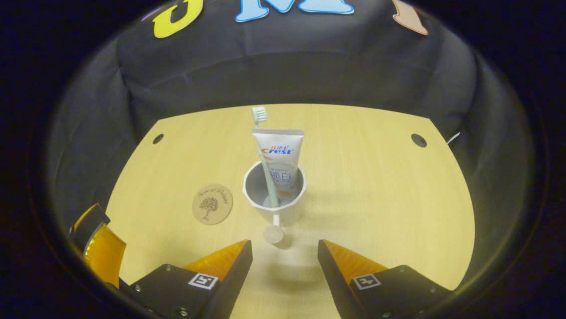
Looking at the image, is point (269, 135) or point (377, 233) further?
point (377, 233)

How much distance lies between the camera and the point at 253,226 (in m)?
0.24

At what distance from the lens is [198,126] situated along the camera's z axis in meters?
0.45

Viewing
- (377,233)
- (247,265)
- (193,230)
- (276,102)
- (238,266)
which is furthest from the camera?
(276,102)

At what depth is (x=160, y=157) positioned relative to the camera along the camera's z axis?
1.242ft

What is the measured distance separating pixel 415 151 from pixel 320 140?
25.7cm

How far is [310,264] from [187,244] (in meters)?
0.22

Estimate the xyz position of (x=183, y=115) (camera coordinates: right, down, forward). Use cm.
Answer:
(-40.1, -20.7, 53.2)

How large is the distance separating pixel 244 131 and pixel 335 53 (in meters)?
0.37

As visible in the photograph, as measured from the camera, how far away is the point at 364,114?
0.41 meters

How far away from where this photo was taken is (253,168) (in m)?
0.20

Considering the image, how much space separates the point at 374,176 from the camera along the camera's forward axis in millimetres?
276

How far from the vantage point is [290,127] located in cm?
39.6

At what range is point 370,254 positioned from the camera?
18.2 cm

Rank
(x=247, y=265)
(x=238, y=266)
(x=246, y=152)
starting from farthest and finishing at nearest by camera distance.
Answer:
(x=246, y=152)
(x=247, y=265)
(x=238, y=266)

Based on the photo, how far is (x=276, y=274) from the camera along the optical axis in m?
0.18

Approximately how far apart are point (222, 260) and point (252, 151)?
279 millimetres

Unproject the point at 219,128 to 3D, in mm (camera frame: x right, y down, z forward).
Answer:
(-182, -102, 427)

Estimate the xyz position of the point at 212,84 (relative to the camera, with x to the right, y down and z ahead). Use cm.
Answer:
(-26.2, -32.1, 49.5)

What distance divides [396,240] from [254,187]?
25.6cm

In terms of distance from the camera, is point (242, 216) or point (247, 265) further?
point (242, 216)

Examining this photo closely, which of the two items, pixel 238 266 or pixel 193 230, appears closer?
pixel 238 266

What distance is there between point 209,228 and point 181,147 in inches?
11.29
